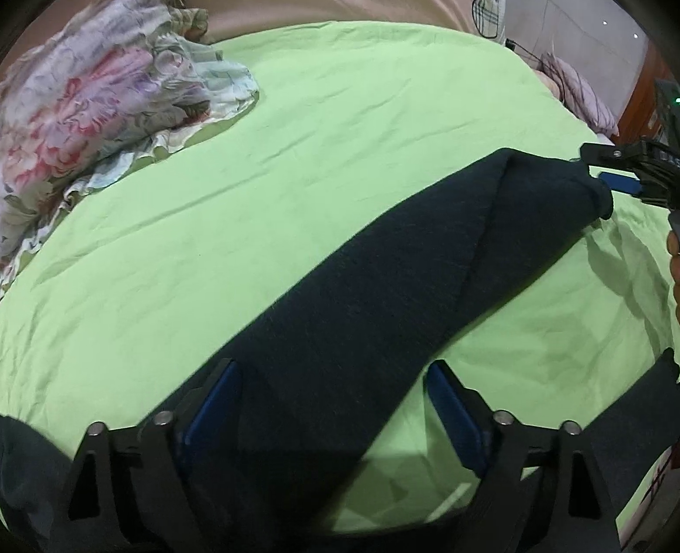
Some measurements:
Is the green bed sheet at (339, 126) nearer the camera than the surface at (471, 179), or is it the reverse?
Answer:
The surface at (471, 179).
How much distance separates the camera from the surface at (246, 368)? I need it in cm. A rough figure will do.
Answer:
10 centimetres.
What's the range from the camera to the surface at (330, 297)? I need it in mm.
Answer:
108 millimetres.
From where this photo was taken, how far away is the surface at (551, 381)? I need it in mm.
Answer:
105 millimetres.
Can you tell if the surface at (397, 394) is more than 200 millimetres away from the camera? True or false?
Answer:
False.
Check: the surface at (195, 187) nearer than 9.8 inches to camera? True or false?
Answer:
True.
